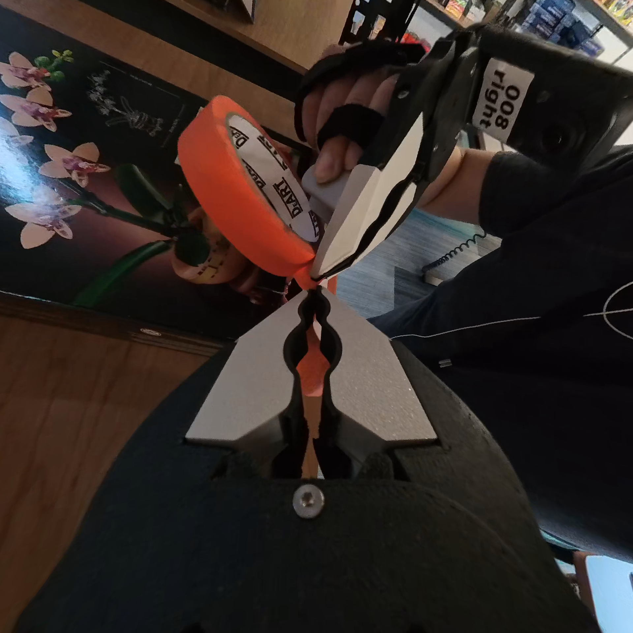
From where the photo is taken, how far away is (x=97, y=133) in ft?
0.561

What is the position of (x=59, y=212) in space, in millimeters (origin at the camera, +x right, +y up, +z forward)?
(-143, 58, 148)

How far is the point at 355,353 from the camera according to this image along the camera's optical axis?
9.1 centimetres

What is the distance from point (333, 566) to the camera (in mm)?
42

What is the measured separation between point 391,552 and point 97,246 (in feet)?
0.620

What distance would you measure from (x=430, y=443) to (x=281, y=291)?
0.450ft

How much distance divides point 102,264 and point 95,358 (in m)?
0.074

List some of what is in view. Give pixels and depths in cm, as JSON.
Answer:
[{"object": "tape roll", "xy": [226, 192], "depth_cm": 11.8}, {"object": "orange strip", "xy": [310, 373], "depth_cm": 15.5}]

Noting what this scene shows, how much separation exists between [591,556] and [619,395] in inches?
42.38

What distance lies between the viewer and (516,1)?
2.581 meters

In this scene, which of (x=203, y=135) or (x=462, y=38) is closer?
(x=203, y=135)

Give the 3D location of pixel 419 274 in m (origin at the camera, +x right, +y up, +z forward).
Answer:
(0.794, 0.325, 2.052)

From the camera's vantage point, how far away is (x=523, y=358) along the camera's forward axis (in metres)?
0.262

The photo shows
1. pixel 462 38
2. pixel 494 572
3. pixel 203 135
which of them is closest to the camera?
pixel 494 572

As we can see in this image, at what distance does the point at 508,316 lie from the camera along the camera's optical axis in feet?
0.922

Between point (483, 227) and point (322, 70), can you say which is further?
point (483, 227)

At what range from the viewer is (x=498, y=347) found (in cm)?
28.3

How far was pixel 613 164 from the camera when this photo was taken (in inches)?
9.82
